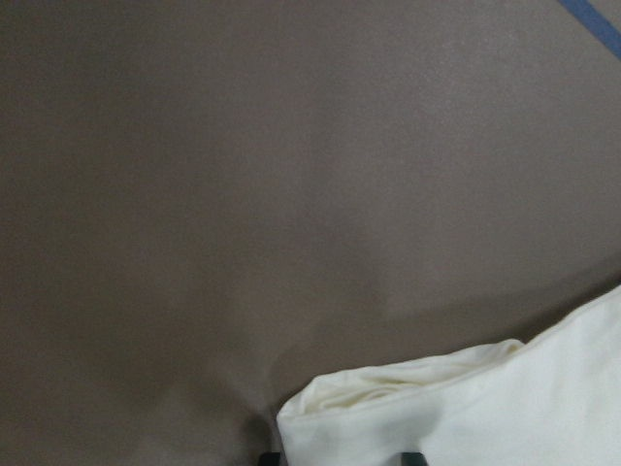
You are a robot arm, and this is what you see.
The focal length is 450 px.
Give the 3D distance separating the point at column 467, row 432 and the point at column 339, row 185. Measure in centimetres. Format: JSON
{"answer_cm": 9.9}
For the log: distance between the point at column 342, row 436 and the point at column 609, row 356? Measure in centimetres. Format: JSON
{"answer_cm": 11.6}
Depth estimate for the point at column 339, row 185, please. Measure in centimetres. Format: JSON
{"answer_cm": 16.1}
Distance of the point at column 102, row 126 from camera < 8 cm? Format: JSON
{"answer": false}
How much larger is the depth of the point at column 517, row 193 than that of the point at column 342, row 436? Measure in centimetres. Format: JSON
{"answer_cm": 3.5}
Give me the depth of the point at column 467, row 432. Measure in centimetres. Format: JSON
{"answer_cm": 16.1}
